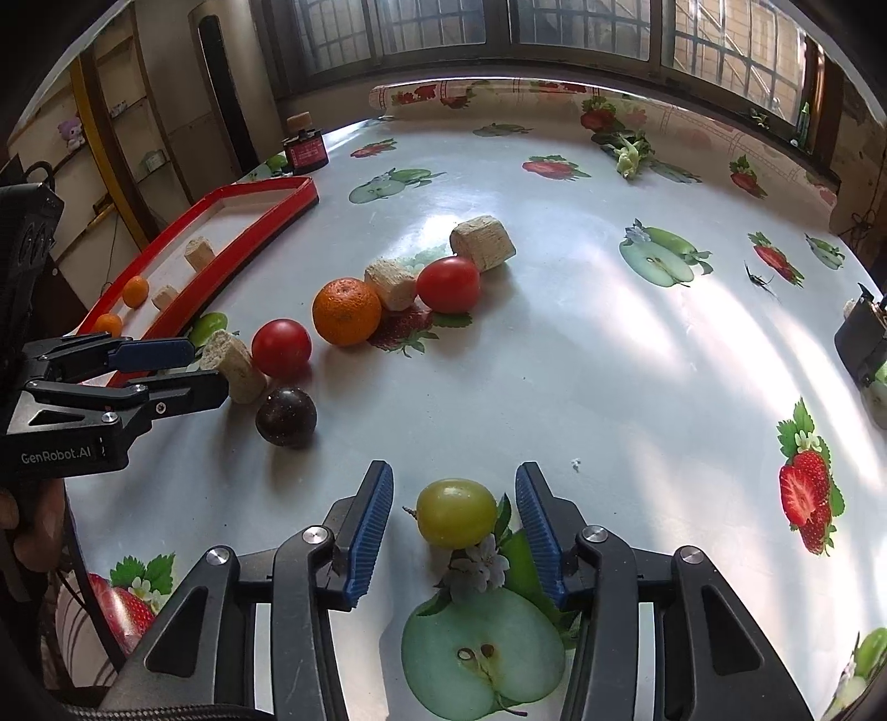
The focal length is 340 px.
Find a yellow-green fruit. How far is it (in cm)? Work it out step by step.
Pixel: (454, 509)
Endpoints: (416, 513), (496, 513)
Span in pixels = 496 − 416 = 80 px
Actual span ≈ 2.7 cm
Distance from the camera = focal length × actual span ÷ span in pixels = 340 × 2.7 ÷ 80 = 11.5 cm
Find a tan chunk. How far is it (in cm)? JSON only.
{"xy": [389, 279], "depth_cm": 17.7}
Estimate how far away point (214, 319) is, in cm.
21.2
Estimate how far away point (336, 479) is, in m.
0.137
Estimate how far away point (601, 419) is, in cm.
14.3
